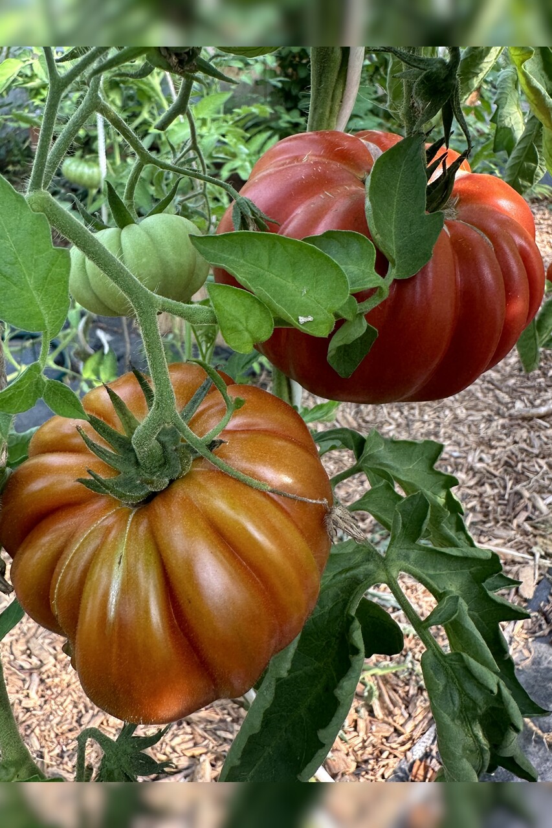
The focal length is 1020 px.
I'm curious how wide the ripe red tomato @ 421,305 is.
approximately 10.9 cm
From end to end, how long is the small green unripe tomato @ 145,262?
approximately 5.0 cm
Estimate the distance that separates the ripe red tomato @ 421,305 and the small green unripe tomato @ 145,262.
approximately 9.6 cm
